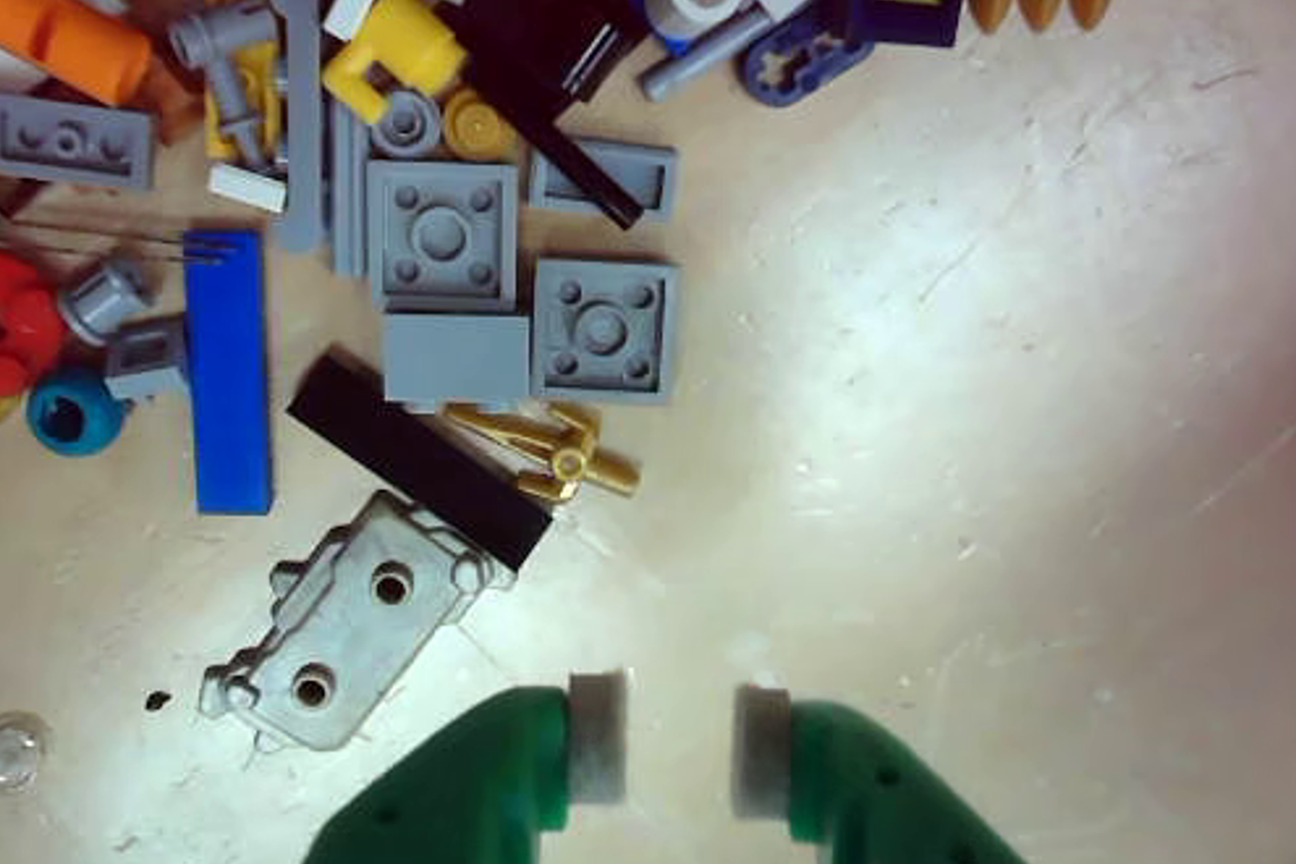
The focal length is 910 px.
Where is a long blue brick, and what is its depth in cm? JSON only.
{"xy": [223, 257], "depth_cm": 15.7}
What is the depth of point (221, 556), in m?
0.172
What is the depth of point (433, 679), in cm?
18.5
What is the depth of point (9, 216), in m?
0.159
